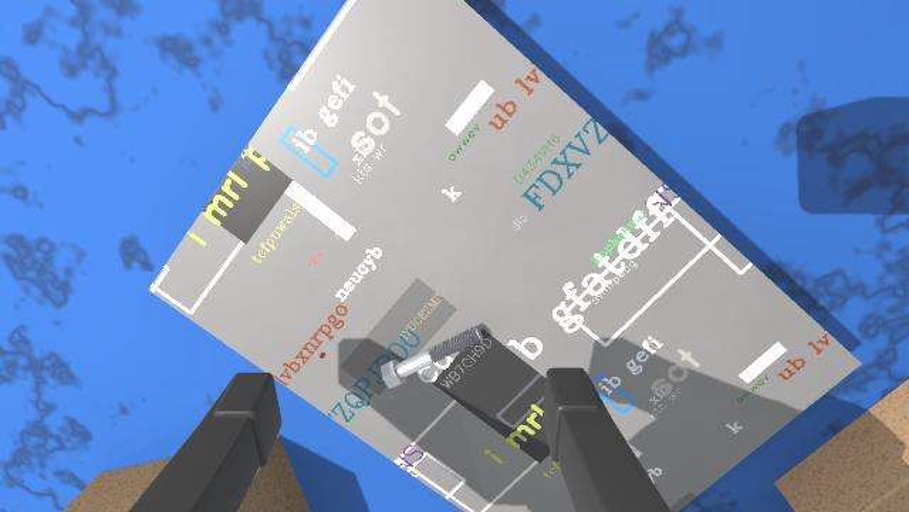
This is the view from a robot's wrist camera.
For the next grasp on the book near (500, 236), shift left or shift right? right
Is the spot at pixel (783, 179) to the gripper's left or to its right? right
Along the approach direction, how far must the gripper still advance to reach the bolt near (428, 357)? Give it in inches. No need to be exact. around 1 inch
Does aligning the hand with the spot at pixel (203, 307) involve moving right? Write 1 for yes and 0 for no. 0
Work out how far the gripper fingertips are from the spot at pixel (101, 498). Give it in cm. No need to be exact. around 15 centimetres
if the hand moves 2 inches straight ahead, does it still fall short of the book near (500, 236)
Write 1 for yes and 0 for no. 0
